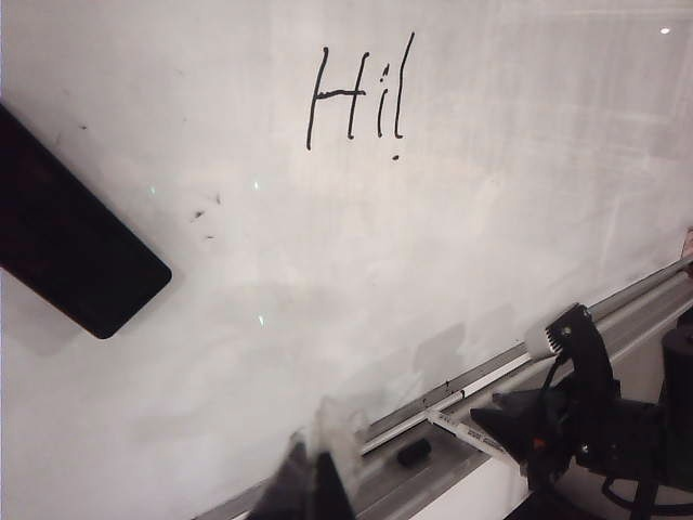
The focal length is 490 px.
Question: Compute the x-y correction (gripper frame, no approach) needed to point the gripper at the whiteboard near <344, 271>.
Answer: left 2 millimetres, then down 110 millimetres

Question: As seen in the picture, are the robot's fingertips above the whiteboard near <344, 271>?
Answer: no

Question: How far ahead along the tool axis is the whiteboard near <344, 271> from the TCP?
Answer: 262 millimetres

